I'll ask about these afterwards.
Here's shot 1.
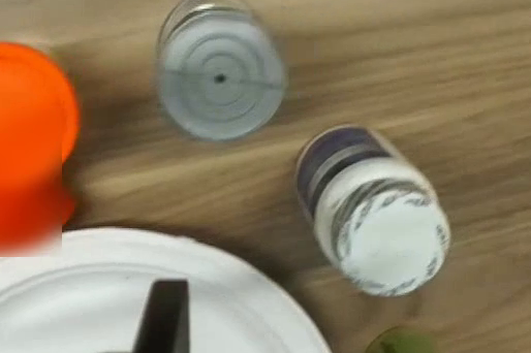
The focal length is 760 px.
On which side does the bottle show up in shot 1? Right.
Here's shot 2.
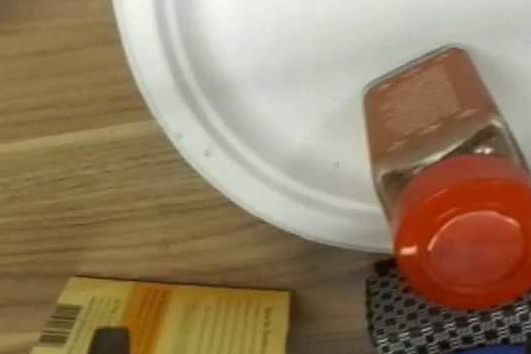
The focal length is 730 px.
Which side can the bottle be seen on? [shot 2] Right.
